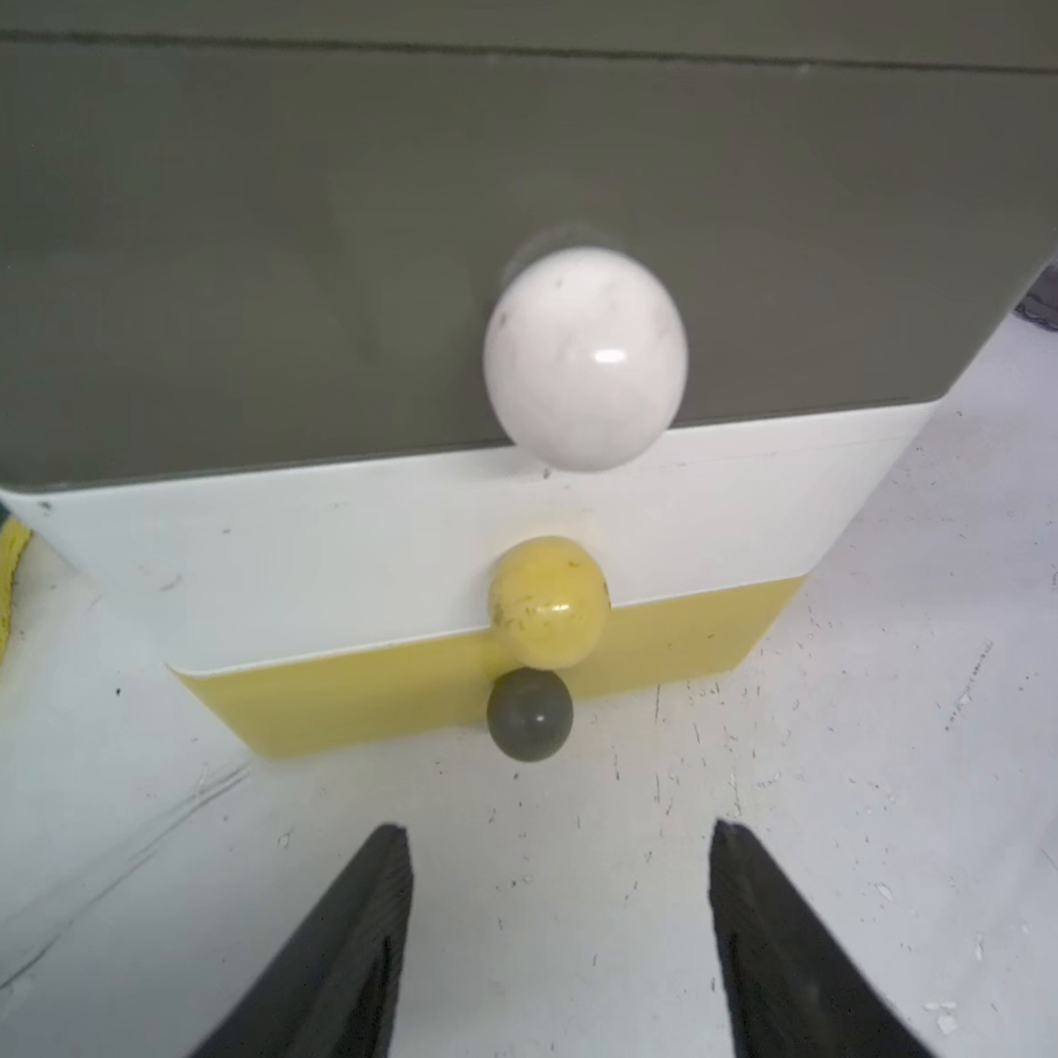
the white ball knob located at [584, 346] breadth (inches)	1.1
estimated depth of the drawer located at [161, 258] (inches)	2.9
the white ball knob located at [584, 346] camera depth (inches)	3.0
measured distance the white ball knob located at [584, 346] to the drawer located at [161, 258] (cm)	5.4
